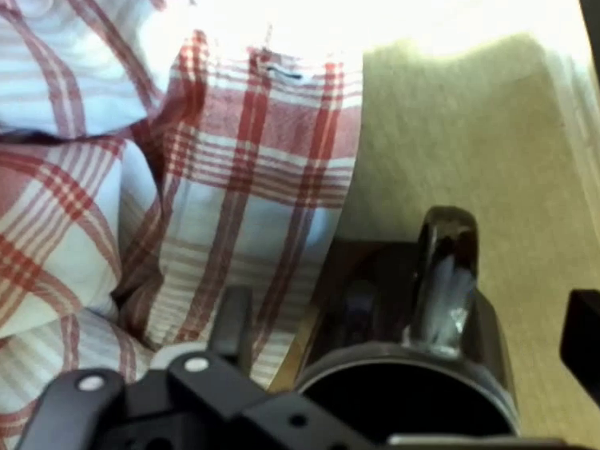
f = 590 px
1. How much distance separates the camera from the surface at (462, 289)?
17 cm
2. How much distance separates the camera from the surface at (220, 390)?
11 cm
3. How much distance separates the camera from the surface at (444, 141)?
22 cm
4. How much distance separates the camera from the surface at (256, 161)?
22 cm
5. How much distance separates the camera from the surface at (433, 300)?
17 cm
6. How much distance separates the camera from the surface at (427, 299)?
17 cm
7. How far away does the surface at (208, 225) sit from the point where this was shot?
22 cm
